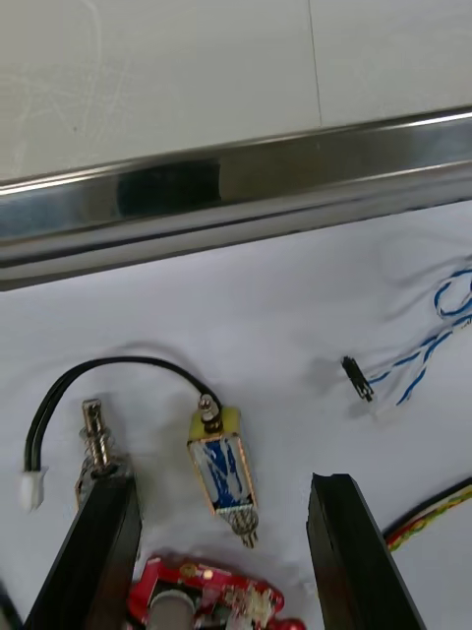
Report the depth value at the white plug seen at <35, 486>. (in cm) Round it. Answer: approx. 13 cm
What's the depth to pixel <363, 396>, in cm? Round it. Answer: approx. 12 cm
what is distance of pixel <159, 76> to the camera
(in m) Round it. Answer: approx. 0.10 m
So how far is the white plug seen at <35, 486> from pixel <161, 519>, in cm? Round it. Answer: approx. 4 cm
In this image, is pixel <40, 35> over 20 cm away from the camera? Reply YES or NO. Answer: NO
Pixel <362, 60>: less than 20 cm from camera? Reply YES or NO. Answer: YES
